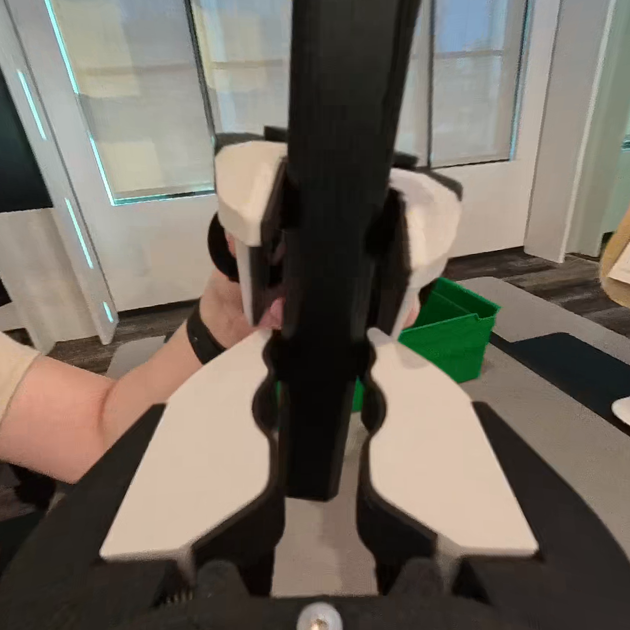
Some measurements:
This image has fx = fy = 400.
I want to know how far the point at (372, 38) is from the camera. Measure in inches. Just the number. 3.2
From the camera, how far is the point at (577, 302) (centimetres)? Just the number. 241.9
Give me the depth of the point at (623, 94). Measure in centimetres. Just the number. 288.1
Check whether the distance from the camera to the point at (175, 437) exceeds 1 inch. yes
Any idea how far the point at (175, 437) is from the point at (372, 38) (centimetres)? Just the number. 8.9
